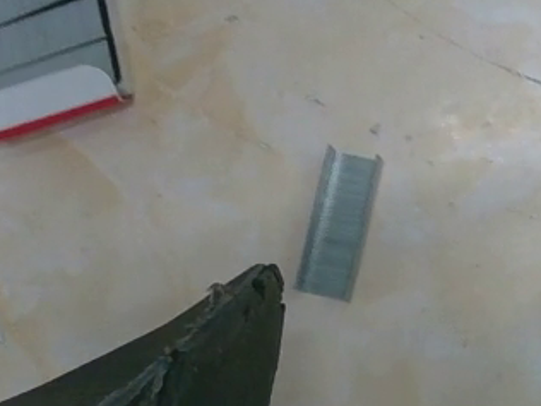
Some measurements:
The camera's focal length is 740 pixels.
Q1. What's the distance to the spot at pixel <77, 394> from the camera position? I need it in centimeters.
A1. Roughly 9.2 cm

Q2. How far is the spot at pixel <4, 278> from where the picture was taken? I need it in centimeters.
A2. Roughly 21.2 cm

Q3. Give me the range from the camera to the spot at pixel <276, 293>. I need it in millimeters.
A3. Roughly 152 mm

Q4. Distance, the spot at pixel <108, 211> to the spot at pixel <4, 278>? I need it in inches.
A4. Roughly 1.3 in

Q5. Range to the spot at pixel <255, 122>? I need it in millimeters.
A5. Roughly 198 mm

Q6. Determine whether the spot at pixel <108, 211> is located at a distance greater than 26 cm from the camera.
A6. No

